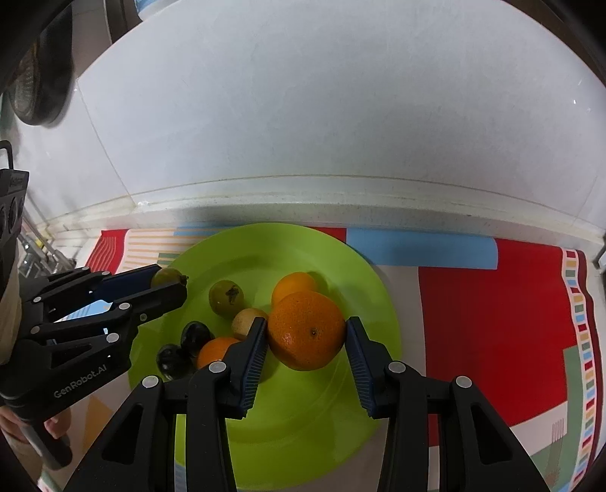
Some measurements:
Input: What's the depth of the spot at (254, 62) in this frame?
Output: Depth: 0.115 m.
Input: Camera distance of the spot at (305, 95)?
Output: The spot at (305, 95) sits about 0.134 m away.
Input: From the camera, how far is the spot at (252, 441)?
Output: Close to 0.114 m.
